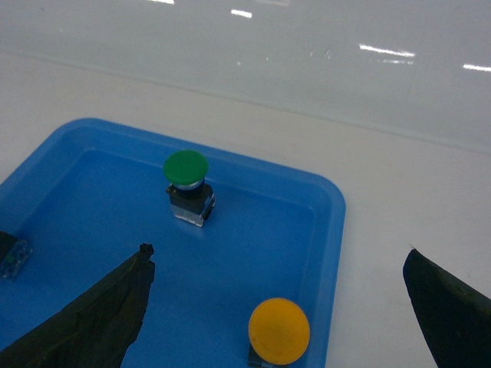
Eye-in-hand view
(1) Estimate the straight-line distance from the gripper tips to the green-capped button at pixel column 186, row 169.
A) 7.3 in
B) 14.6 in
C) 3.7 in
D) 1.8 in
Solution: A)
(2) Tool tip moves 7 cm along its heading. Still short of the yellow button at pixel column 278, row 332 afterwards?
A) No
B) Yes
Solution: A)
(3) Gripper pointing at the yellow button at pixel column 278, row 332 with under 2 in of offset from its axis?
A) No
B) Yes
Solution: A)
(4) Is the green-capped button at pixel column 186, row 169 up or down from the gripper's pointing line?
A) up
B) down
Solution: B)
